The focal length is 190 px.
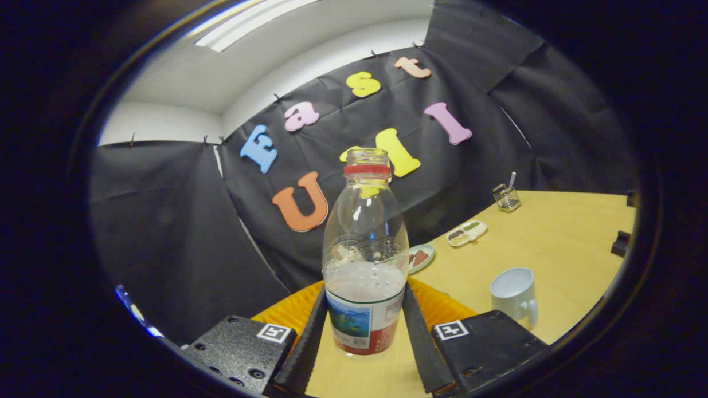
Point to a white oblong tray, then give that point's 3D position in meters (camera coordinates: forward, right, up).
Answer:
(465, 233), at (0.615, 0.425, -0.148)

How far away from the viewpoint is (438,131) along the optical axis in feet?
2.893

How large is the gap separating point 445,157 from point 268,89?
5.277 feet

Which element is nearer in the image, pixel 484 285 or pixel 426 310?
pixel 426 310

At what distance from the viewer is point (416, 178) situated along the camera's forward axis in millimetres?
874

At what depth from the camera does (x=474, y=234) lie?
56.8 centimetres

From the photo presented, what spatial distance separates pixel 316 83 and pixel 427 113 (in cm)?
81.8

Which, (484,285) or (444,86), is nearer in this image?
(484,285)

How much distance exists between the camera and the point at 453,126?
0.868 m

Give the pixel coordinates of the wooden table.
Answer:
(564,235)

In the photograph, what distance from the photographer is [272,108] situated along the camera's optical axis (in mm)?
1136

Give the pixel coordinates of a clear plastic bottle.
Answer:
(366, 253)

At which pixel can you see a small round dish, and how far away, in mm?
(419,257), 599 mm

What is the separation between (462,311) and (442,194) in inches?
33.71

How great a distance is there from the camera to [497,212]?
2.109ft

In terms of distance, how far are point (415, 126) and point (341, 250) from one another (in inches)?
39.63

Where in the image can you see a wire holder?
[508,196]

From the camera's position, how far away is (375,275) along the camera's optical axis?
0.099 m

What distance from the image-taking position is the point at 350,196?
11.4cm

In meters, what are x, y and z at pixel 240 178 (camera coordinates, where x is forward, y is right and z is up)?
(1.062, -0.740, 0.164)

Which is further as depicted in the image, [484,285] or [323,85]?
[323,85]

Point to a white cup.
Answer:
[512, 294]

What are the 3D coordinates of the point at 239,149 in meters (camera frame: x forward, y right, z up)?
(1.132, -0.821, 0.421)
